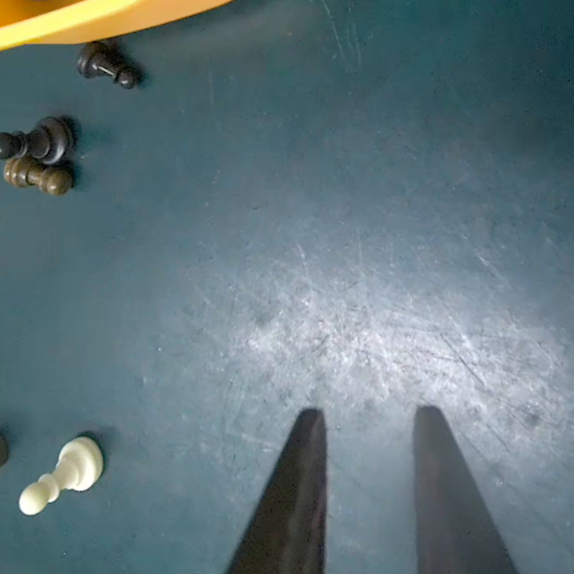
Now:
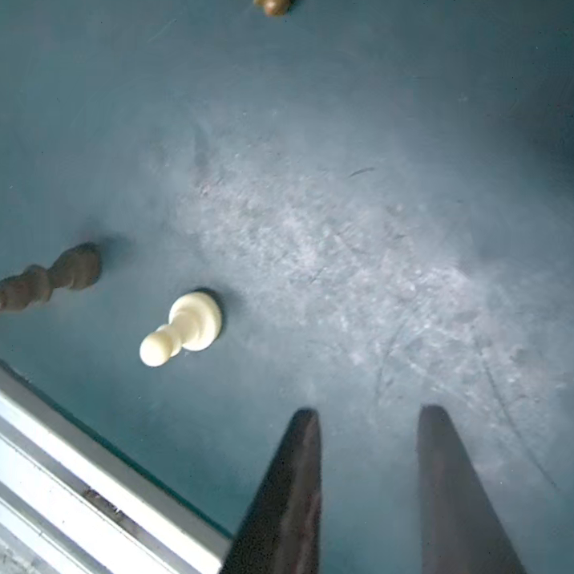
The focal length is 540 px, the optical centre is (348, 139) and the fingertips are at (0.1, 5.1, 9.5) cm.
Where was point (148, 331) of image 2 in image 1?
[30, 486]
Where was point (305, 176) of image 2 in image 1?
[122, 310]
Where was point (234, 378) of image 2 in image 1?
[125, 502]
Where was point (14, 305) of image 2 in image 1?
out of view
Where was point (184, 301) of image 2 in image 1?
[66, 449]
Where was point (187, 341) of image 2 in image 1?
[68, 483]
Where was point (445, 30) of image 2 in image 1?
[178, 155]
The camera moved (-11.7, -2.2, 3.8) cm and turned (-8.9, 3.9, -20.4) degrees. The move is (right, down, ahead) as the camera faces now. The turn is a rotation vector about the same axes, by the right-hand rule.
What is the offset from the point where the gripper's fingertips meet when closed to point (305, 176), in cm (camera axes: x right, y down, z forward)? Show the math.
In image 1: (122, 310)
Lens distortion: small
With the camera's turn undone = (122, 310) rotated by (8.9, -3.9, 20.4) degrees = (53, 132)
Disparity in x = 53 − 305 = -252 px
Pixels from centre = 53 − 348 = -295 px
Depth = (focal length × move right − pixels from centre × move ahead) ÷ disparity = (540 × (-11.7) − (-295) × 3.8) ÷ (-252) = (-6318 − (-1121)) ÷ (-252) = -5197 ÷ (-252) = 20.6 cm
Right of the camera = (x − centre x) × depth ÷ focal length = (305 − 348) × 20.6 ÷ 540 = -1.6 cm
Down from the camera = (y − centre y) × depth ÷ focal length = (176 − 139) × 20.6 ÷ 540 = 1.4 cm
From the fingertips = (right, down, depth) − fingertips = (-1.6, 1.4, 20.6) − (0.1, 5.1, 9.5) = (-1.7, -3.7, 11.1) cm
Between the fingers? no
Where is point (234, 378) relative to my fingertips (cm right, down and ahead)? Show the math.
In image 1: (125, 502)
Lens distortion: small
With the camera's turn undone = (125, 502) rotated by (8.9, -3.9, 20.4) degrees = (5, 304)
Disparity in x = 5 − 234 = -229 px
Pixels from centre = 5 − 348 = -343 px
Depth = (focal length × move right − pixels from centre × move ahead) ÷ disparity = (540 × (-11.7) − (-343) × 3.8) ÷ (-229) = (-6318 − (-1303.4)) ÷ (-229) = -5014.6 ÷ (-229) = 21.9 cm
Right of the camera ≈ -4.7 cm
Down from the camera ≈ 9.1 cm
From the fingertips = (right, down, depth) − fingertips = (-4.7, 9.1, 21.9) − (0.1, 5.1, 9.5) = (-4.8, 4.0, 12.4) cm
Between the fingers? no
